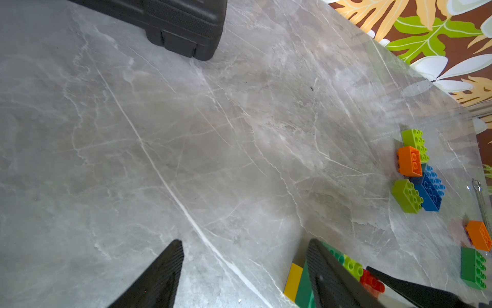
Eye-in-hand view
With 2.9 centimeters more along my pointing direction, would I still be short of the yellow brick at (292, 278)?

Yes

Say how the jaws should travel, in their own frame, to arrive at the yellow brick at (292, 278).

5.4 centimeters right, 12.1 centimeters down and 5.2 centimeters forward

